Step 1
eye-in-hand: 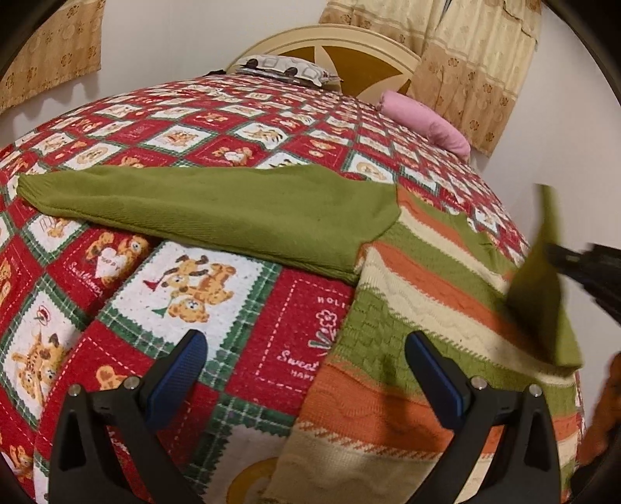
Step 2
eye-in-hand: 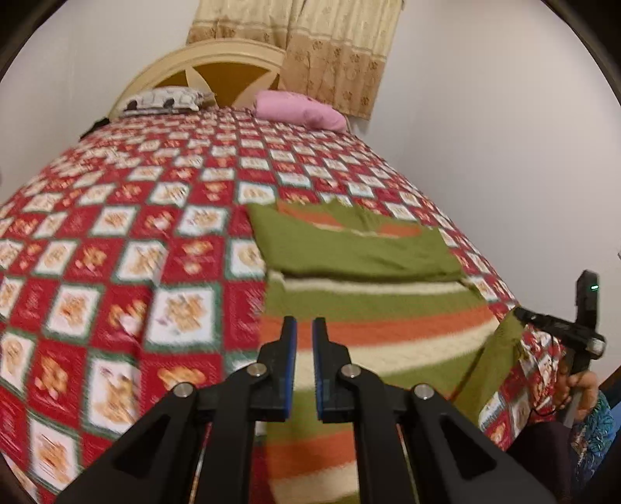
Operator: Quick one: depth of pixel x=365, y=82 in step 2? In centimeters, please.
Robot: 139.0
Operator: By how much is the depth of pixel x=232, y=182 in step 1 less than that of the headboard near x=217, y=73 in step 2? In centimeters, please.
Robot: 95.2
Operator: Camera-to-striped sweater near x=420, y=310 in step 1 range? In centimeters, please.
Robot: 15.2
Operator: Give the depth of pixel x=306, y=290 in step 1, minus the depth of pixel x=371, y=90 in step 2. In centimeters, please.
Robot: -130.9
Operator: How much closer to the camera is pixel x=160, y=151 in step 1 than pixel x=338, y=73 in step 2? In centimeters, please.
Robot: 107.3
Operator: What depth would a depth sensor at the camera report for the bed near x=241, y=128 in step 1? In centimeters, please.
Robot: 32.1
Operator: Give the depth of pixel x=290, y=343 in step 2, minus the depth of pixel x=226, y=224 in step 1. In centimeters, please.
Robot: -5.8
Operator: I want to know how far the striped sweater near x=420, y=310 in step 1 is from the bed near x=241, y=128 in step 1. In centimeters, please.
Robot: 34.8
